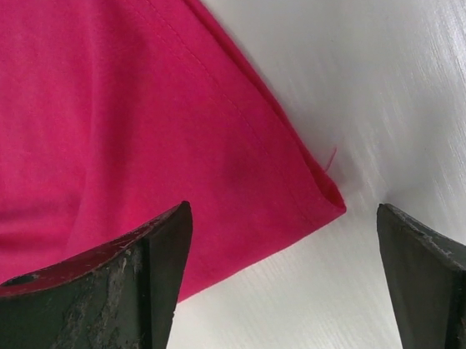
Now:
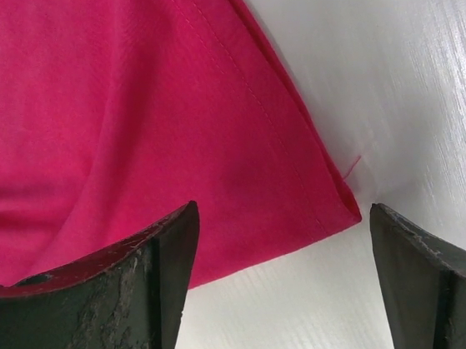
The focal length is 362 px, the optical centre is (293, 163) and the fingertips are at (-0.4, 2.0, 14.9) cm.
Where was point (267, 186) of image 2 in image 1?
[253, 186]
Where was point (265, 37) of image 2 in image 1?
[233, 44]
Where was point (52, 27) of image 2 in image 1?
[38, 54]
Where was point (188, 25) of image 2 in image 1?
[160, 40]
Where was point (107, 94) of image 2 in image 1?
[92, 113]
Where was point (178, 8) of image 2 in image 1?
[149, 25]
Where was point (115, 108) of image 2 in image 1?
[101, 126]
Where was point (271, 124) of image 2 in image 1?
[250, 127]
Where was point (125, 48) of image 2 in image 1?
[104, 69]
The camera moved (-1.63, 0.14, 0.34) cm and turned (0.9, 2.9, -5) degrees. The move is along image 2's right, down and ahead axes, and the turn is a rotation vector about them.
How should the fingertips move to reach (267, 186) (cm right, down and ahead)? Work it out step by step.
Match in image 1: (253, 186)
Lens distortion: small
Corrected for the turn = (253, 186) rotated by (-0.9, -2.9, 5) degrees = (232, 187)
Parallax in x = 232 - 267 = -35 px
Pixels from centre = 232 - 293 = -61 px
Depth = (focal length * move right - pixels from centre * move ahead) / parallax = (362 * (-1.63) - (-61) * 0.34) / (-35) = (-590.06 - (-20.74)) / (-35) = -569.32 / (-35) = 16.3 cm
Right of the camera = (x - centre x) * depth / focal length = (267 - 293) * 16.3 / 362 = -1.2 cm
Down from the camera = (y - centre y) * depth / focal length = (186 - 163) * 16.3 / 362 = 1.0 cm
From the fingertips = (right, down, depth) - fingertips = (-1.2, 1.0, 16.3) - (-0.4, 2.0, 14.9) = (-0.8, -1.0, 1.4) cm
Between the fingers? no
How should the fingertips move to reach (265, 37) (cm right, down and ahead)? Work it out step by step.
Match in image 1: (233, 44)
Lens distortion: small
Corrected for the turn = (233, 44) rotated by (-0.9, -2.9, 5) degrees = (225, 44)
Parallax in x = 225 - 265 = -40 px
Pixels from centre = 225 - 293 = -68 px
Depth = (focal length * move right - pixels from centre * move ahead) / parallax = (362 * (-1.63) - (-68) * 0.34) / (-40) = (-590.06 - (-23.12)) / (-40) = -566.94 / (-40) = 14.2 cm
Right of the camera = (x - centre x) * depth / focal length = (265 - 293) * 14.2 / 362 = -1.1 cm
Down from the camera = (y - centre y) * depth / focal length = (37 - 163) * 14.2 / 362 = -4.9 cm
From the fingertips = (right, down, depth) - fingertips = (-1.1, -4.9, 14.2) - (-0.4, 2.0, 14.9) = (-0.7, -6.9, -0.7) cm
Between the fingers? no
